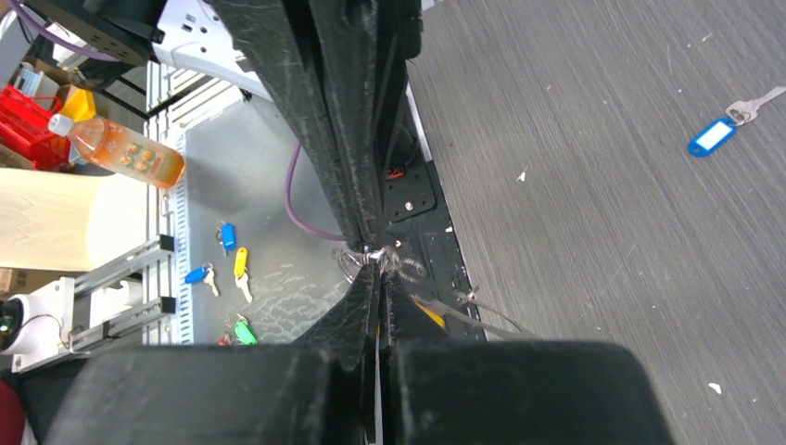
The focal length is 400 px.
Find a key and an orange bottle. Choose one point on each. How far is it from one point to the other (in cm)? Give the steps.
Key: pixel (241, 280), depth ≈ 63.4 cm
Orange bottle: pixel (113, 147), depth ≈ 64.7 cm
Offset across the image ≈ 30.4 cm
Depth offset = 64.7 − 63.4 = 1.3 cm
Straight-line distance = √(offset across the image² + depth offset²) = √(30.4² + 1.3²) = 30.4 cm
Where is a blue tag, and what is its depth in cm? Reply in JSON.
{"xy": [721, 129], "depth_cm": 40.6}
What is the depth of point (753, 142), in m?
0.397
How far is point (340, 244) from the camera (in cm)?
57.6
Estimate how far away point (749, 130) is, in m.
0.401
